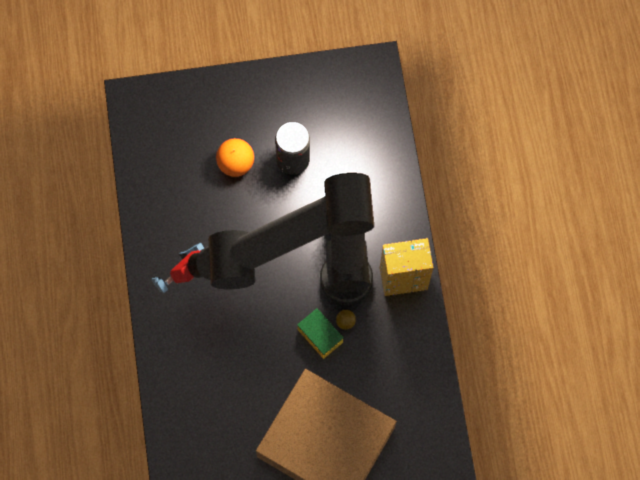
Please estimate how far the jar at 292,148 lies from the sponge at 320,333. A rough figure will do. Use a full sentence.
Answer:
The direct distance between the jar at 292,148 and the sponge at 320,333 works out to 0.4 m.
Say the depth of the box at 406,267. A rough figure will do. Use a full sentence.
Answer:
The depth at the box at 406,267 is 3.1 m.
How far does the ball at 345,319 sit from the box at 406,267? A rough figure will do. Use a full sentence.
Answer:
The distance from the box at 406,267 to the ball at 345,319 is 0.2 m.
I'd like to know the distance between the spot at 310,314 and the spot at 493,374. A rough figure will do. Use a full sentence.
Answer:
The actual distance between the spot at 310,314 and the spot at 493,374 is close to 0.8 m.
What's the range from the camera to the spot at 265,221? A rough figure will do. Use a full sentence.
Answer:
The distance between the lens and the spot at 265,221 is 3.3 m.
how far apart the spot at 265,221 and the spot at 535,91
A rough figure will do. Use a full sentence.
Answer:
Measured in 3D, the distance from the spot at 265,221 to the spot at 535,91 is 1.1 m.
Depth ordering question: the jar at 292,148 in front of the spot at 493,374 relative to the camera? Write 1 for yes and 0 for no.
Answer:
1
